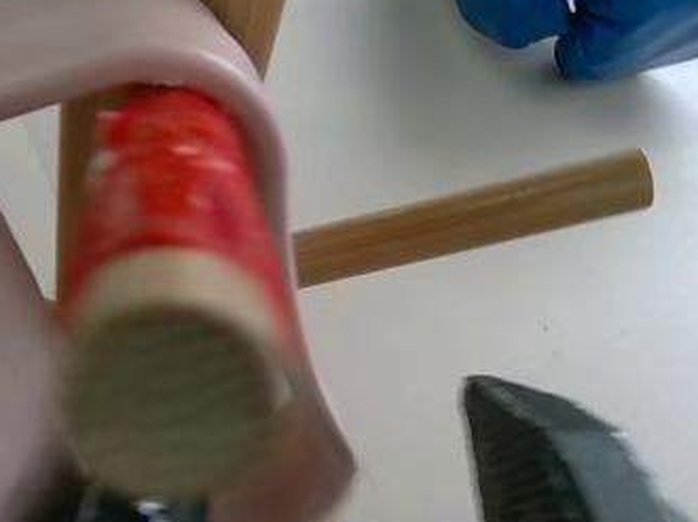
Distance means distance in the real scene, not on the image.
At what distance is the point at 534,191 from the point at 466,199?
1.0 cm

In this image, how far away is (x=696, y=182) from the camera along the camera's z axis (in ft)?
1.253

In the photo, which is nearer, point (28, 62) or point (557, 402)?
point (28, 62)

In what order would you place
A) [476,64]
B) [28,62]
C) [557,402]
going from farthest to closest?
[476,64] > [557,402] > [28,62]

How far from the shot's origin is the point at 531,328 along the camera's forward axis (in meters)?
0.294

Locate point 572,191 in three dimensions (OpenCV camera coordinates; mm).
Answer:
(34, -10, 133)

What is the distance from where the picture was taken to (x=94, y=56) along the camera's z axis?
0.213ft

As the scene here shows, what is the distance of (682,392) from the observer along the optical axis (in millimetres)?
302

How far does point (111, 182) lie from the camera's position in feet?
0.224

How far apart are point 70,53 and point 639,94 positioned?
0.379 meters

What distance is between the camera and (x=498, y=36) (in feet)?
1.258

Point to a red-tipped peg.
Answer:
(170, 307)

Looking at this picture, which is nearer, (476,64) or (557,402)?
(557,402)

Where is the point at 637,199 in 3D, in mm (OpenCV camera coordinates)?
(44, -9, 133)

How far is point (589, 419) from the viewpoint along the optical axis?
0.272 ft

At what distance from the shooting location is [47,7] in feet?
0.232

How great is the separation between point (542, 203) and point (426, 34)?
269 mm
